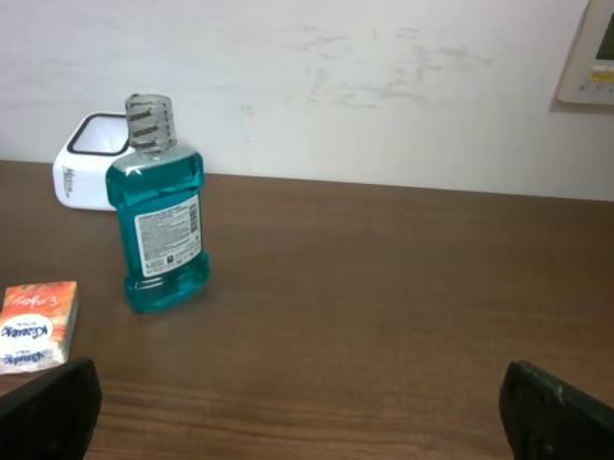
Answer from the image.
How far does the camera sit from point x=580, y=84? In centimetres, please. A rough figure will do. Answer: It's about 57 cm away.
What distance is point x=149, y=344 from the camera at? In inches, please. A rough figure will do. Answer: The camera is 13 in from point x=149, y=344.
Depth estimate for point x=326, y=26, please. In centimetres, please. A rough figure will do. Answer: Around 54 cm.
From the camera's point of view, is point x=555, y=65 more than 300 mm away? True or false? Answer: true
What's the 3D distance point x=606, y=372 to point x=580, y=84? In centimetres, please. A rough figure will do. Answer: 42 cm or so.
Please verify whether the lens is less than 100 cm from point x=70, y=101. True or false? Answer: true
